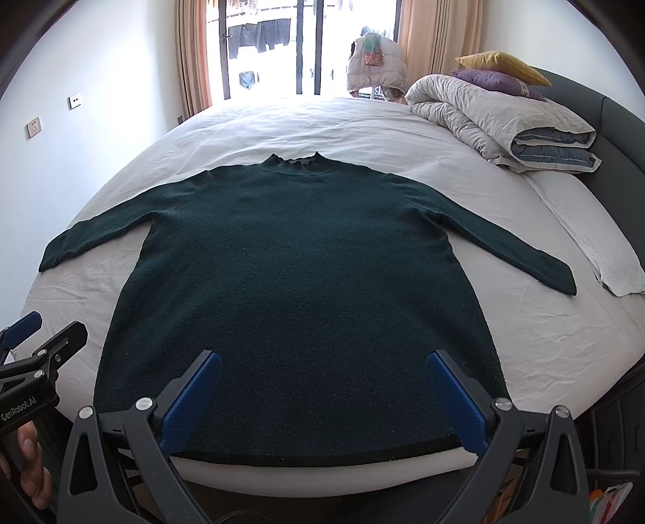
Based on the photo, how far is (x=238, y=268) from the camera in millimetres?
271

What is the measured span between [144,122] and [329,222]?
6.645 feet

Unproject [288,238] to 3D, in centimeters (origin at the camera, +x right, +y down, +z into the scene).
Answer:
(-4.2, -4.8, 31.2)

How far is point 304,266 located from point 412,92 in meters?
1.412

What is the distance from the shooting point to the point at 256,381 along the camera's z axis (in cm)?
19.1

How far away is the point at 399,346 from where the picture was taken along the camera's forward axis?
0.727ft

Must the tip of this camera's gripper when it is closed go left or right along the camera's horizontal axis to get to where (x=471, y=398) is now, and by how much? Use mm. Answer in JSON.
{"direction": "right", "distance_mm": 53}

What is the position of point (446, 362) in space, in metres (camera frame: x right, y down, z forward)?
(0.055, 0.038, 0.093)

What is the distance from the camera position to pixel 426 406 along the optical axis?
0.183 m

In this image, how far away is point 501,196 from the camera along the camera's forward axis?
1.666 ft

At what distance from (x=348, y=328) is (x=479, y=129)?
39.99 inches

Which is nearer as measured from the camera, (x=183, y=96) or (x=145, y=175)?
(x=145, y=175)

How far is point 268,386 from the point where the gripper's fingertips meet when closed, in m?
0.094

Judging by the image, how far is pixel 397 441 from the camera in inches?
6.43

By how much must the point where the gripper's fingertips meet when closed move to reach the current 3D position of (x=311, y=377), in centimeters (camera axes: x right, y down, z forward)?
(-0.9, 5.0, 6.9)

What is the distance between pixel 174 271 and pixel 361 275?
8.77 inches

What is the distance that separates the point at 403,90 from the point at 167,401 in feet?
7.719

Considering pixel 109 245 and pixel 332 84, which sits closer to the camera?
pixel 109 245

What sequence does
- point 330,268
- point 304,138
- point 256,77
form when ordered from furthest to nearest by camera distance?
point 256,77
point 304,138
point 330,268

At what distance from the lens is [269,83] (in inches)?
83.90

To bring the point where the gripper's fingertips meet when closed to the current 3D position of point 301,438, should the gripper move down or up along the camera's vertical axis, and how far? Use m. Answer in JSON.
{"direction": "down", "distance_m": 0.092}

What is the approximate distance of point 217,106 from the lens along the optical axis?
39.97 inches

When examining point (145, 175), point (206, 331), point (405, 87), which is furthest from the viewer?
point (405, 87)

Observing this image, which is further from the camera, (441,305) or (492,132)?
(492,132)

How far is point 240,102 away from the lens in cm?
107.1

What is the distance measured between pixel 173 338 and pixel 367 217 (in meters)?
0.298

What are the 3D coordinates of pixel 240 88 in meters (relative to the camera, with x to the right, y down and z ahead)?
(-0.905, -2.104, 2.076)
